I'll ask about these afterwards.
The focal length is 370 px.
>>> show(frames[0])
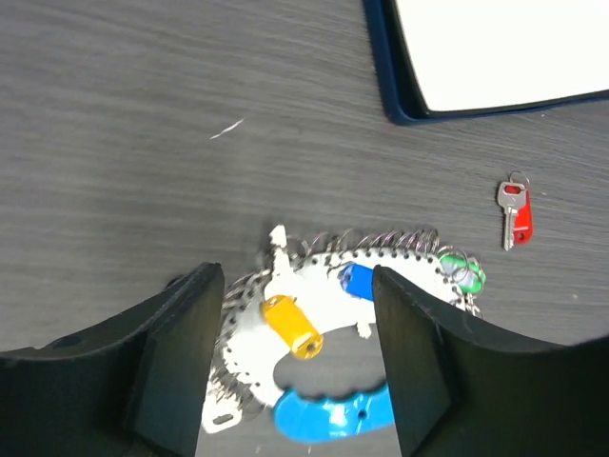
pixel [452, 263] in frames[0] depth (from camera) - 0.27 m.
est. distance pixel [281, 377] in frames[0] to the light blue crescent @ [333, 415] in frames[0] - 0.04 m.
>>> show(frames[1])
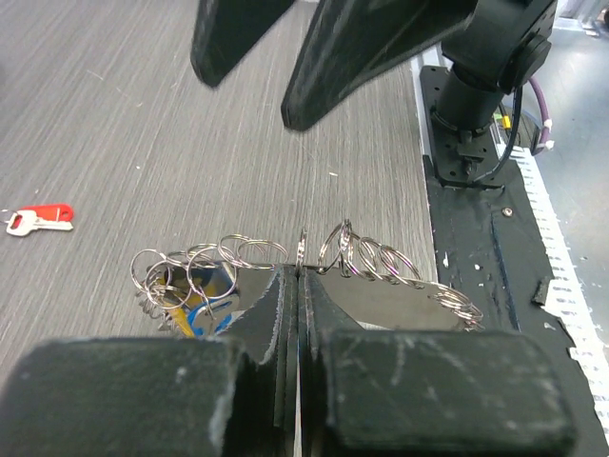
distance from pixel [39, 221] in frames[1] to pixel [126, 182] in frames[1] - 0.08 m.
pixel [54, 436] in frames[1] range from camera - 0.03 m.
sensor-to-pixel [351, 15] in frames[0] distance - 0.26 m.
